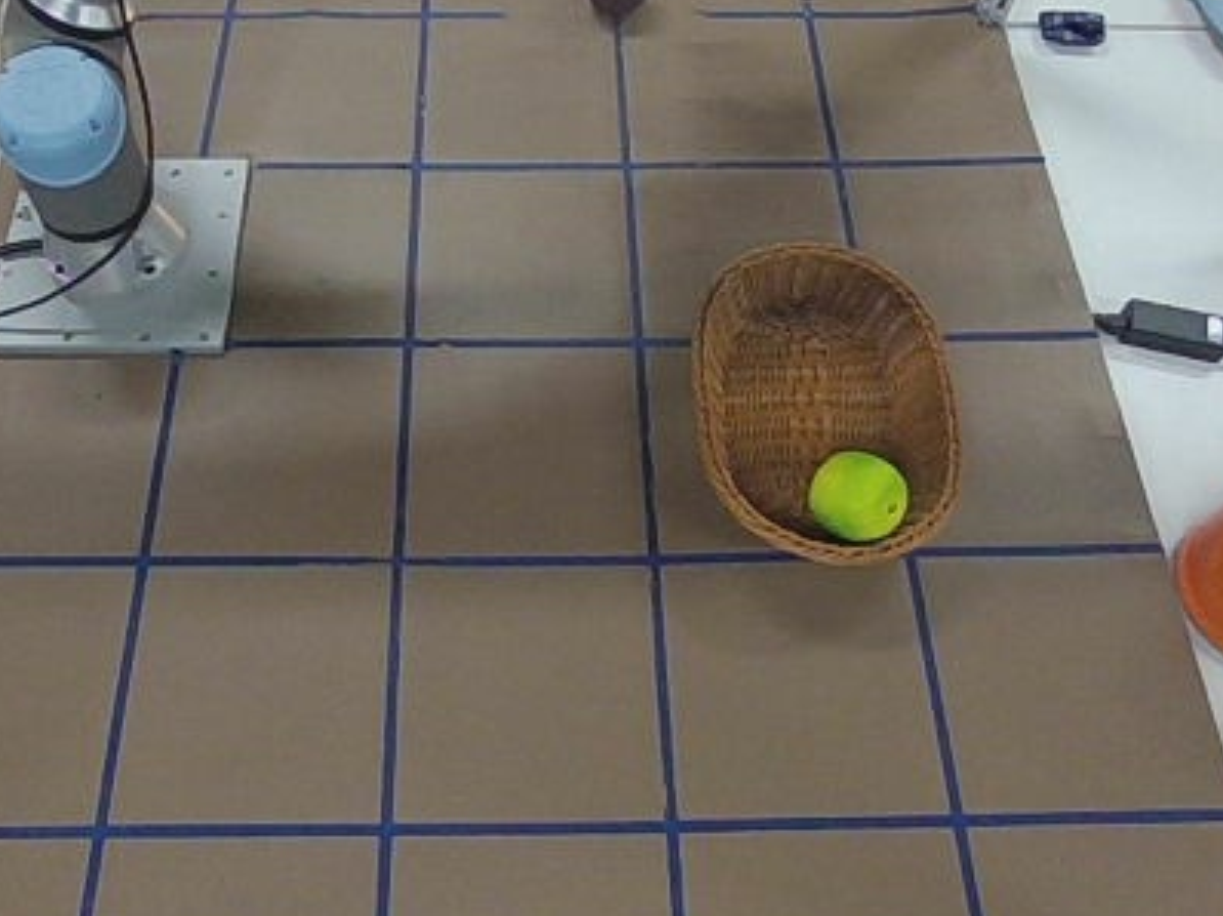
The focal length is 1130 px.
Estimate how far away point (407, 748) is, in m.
0.978
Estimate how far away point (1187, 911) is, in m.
0.909
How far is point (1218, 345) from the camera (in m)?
1.248
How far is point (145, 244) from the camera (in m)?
1.164
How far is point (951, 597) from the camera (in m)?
1.037
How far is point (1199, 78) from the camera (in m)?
1.464
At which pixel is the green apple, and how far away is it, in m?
(858, 496), 0.989 m
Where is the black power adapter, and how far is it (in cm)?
(1153, 327), 125.3 cm
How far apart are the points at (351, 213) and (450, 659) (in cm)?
52.1
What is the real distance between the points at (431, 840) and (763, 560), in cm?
38.9
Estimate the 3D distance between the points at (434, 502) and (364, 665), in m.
0.169
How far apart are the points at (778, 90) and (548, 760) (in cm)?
82.8
